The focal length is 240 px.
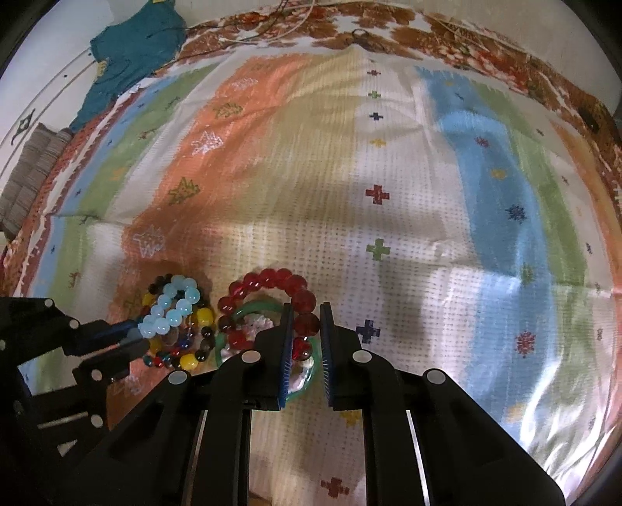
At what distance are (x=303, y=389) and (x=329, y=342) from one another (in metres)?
0.067

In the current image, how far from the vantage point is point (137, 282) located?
7.02 inches

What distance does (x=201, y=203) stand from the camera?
20.4cm

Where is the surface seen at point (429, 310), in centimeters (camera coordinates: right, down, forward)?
(8.0, 3.8, 14.4)

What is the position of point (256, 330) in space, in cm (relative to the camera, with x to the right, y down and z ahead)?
(-3.7, 5.2, 15.5)

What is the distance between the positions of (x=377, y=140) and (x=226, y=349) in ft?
0.746

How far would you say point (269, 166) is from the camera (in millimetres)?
211

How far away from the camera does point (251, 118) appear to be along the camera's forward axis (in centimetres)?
25.0

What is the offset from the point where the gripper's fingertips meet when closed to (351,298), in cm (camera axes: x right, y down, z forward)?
(2.6, -0.7, 2.9)

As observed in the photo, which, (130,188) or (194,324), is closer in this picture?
(194,324)

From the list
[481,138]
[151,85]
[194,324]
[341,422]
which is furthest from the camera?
[151,85]

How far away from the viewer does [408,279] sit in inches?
6.02

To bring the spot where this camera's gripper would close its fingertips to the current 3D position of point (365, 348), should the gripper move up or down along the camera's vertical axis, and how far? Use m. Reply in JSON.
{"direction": "down", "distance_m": 0.025}

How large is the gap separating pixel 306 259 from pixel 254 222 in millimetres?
48

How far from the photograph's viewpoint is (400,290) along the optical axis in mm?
152

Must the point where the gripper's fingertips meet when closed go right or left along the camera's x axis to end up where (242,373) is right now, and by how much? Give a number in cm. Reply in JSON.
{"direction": "left", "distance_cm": 2.3}

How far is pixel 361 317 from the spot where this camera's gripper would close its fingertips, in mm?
41

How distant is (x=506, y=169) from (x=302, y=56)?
37.4cm

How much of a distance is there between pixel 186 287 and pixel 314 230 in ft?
0.346

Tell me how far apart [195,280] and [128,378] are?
11.7 centimetres

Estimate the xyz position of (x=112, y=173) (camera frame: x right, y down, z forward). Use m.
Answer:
(-0.290, -0.120, 0.245)

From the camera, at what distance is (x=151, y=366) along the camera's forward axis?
14.1 centimetres

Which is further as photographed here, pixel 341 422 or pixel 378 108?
pixel 378 108

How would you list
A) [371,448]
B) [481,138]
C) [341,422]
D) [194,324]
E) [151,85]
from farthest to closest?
1. [151,85]
2. [481,138]
3. [194,324]
4. [341,422]
5. [371,448]

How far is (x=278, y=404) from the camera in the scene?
0.065 m

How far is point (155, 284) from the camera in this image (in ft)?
0.576

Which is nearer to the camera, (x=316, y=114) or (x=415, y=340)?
(x=415, y=340)
